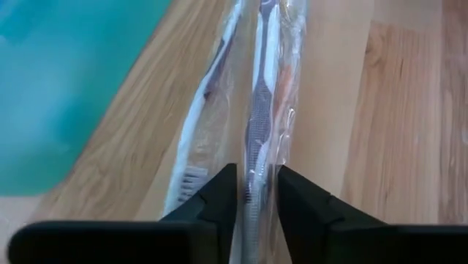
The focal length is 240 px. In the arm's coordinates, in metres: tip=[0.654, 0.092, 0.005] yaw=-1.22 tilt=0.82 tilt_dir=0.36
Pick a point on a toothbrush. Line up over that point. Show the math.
Toothbrush: at (259, 134)
Going straight down, the gripper lands at: (256, 173)
Gap right in the picture ≈ 0.001 m
Gap up in the picture ≈ 0.019 m
Picture right, in the arm's axes = (cos(yaw), sin(yaw)) = (cos(-1.22), sin(-1.22)) = (0.344, -0.939)
Picture up, in the arm's axes = (-sin(yaw), cos(yaw)) = (0.939, 0.344)
Move = gap right × picture right + gap up × picture up = 0.001 × (0.344, -0.939) + 0.019 × (0.939, 0.344) = (0.018, 0.006) m
Target = tip + move = (0.654, 0.092) + (0.018, 0.006) = (0.672, 0.098) m
Length of the move = √(0.018² + 0.006²) = 0.019 m
Lined up already (within 0.02 m)? 0.019 < 0.02, so yes
